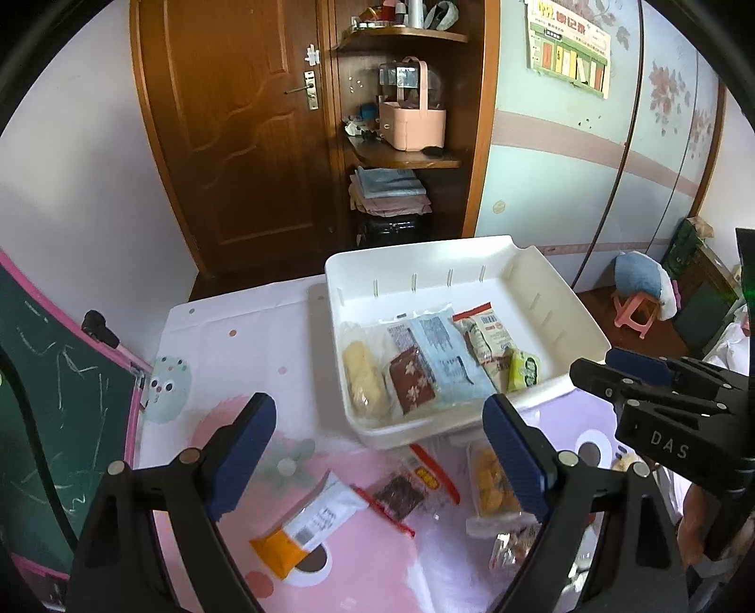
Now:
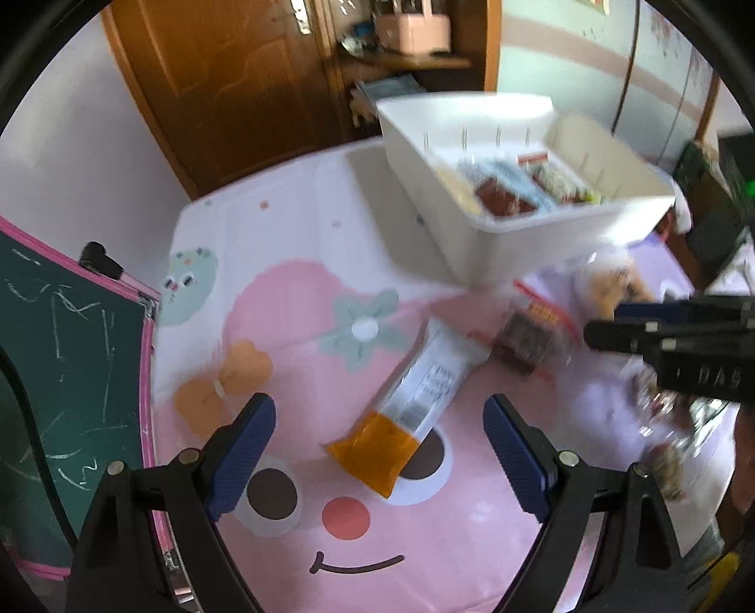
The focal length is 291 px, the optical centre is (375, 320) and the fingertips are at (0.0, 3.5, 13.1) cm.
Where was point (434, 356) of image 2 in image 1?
[325, 501]
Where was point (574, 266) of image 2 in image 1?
[471, 435]
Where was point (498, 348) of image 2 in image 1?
[374, 504]
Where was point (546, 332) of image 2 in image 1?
[422, 494]
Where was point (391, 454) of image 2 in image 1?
[286, 555]
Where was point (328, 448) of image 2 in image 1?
[251, 542]
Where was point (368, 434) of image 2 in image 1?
[274, 540]
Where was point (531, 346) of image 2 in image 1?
[400, 506]
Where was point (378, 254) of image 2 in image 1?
[308, 406]
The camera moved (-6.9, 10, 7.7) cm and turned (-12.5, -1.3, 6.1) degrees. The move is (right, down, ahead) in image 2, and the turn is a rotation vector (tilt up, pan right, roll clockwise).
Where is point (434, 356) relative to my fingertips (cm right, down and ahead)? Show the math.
Match in image 1: (325, 501)
Lens distortion: too large to triangulate
Depth by eye ≈ 19.9 cm
Right of the camera = (x - centre x) × depth / focal length = (434 - 375) × 19.9 / 291 = 4.0 cm
Down from the camera = (y - centre y) × depth / focal length = (356 - 320) × 19.9 / 291 = 2.5 cm
From the fingertips = (right, down, depth) - fingertips = (4.0, 2.5, 19.9) - (0.0, 3.5, 13.1) = (4.0, -1.0, 6.8) cm
Between the fingers? no
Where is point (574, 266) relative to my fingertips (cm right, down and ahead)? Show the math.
Match in image 1: (471, 435)
Lens distortion: too large to triangulate
Depth by eye ≈ 22.8 cm
Right of the camera ≈ 19.0 cm
Down from the camera ≈ -5.2 cm
From the fingertips = (right, down, depth) - fingertips = (19.0, -5.2, 22.8) - (0.0, 3.5, 13.1) = (19.0, -8.7, 9.7) cm
Between the fingers? no
